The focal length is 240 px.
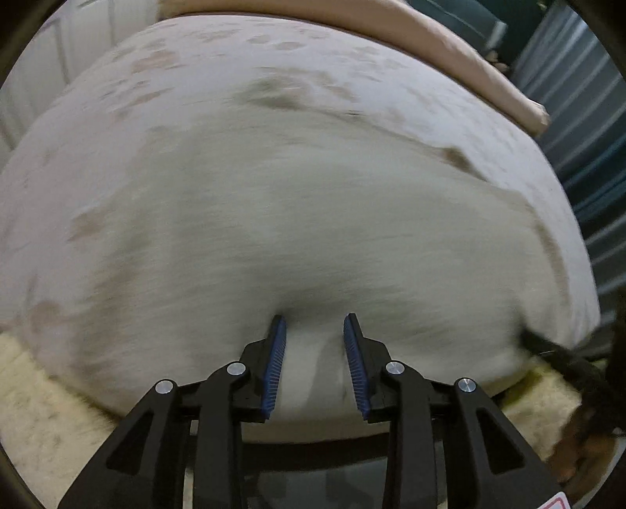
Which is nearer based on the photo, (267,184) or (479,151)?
(267,184)

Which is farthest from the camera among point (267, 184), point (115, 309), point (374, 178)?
point (374, 178)

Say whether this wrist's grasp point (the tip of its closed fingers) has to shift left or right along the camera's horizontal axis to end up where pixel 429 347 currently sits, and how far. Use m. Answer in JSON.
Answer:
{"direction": "right", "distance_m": 0.078}

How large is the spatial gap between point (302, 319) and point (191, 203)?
0.375ft

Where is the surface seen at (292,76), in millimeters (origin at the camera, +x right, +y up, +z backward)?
(-32, 262, -261)

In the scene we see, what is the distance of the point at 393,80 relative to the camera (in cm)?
35.0

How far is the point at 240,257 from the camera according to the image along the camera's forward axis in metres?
0.147

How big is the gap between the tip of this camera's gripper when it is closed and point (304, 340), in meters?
0.012

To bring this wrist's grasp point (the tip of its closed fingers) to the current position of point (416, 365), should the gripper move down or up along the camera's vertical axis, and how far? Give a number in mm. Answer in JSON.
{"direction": "down", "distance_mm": 30}

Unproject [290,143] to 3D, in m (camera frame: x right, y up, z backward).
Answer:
(-0.023, 0.110, -0.201)

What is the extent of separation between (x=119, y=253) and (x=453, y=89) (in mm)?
834

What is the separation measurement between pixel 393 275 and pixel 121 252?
19.3 centimetres

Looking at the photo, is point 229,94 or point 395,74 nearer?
point 229,94

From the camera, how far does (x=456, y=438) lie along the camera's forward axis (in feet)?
0.162

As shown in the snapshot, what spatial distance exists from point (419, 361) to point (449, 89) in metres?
0.725

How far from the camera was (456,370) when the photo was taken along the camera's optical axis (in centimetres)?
13.9

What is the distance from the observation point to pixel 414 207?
7.83 inches

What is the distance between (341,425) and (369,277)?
0.097 meters

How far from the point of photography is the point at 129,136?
16.5 centimetres

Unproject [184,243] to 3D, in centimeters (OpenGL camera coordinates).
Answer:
(-8.7, 1.4, -14.3)

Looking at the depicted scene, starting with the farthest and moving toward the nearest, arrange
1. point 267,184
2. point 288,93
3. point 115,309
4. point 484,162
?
point 484,162, point 288,93, point 267,184, point 115,309

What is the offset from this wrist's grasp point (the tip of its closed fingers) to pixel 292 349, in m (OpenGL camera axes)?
(-0.013, -0.013, -0.001)

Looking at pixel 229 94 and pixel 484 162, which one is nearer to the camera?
pixel 229 94

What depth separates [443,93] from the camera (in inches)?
16.60

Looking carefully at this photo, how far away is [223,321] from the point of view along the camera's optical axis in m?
0.131

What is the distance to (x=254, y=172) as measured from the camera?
0.178m

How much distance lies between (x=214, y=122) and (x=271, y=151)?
75mm
